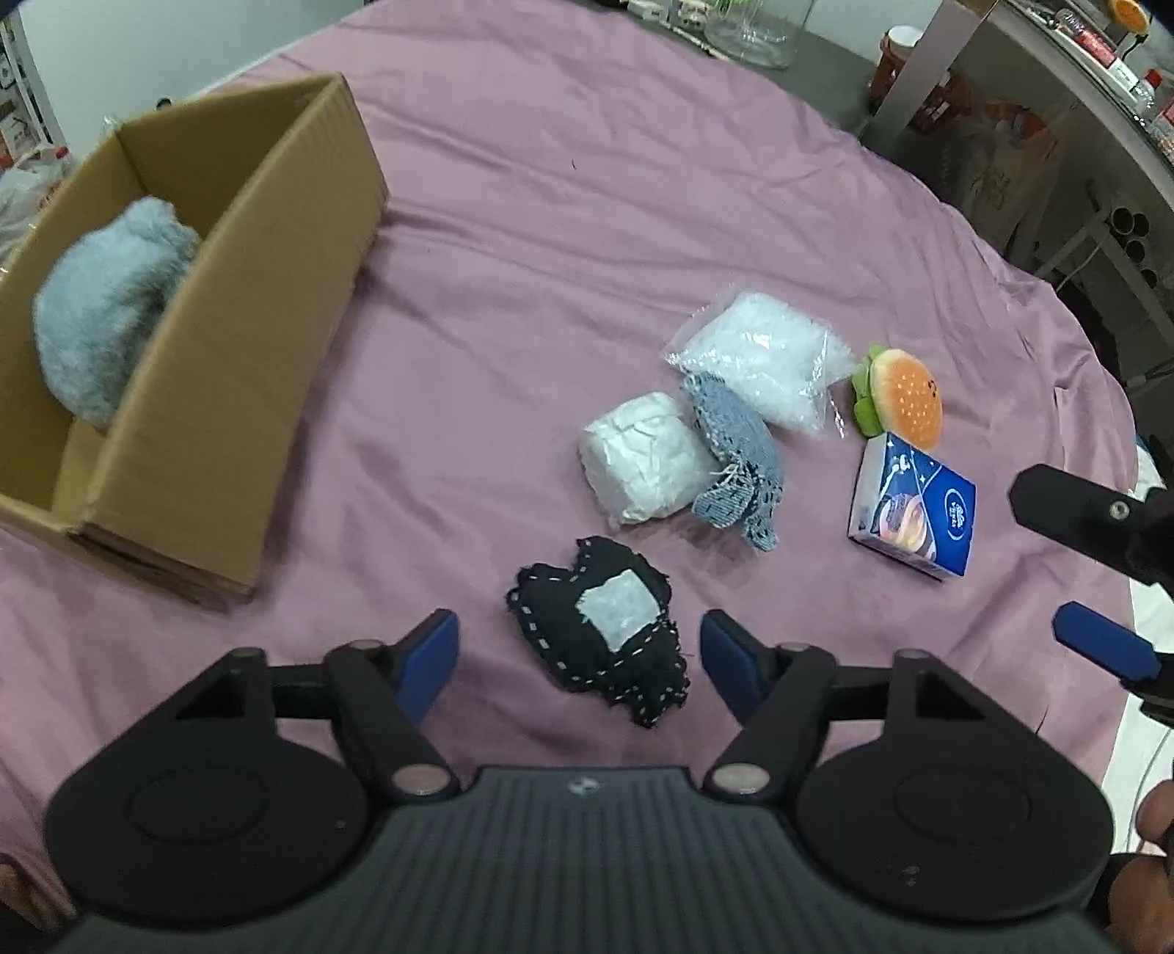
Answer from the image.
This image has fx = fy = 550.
The pink sheet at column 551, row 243 or the box, which one's closer?

Looks like the box.

how wide the white wad is?

Something like 4.4 cm.

I want to know how far the white wad is from the camera.

Depth: 18.4 cm.

Estimate the true distance between the pink sheet and the burger plush at column 907, row 397.

~19.1 cm

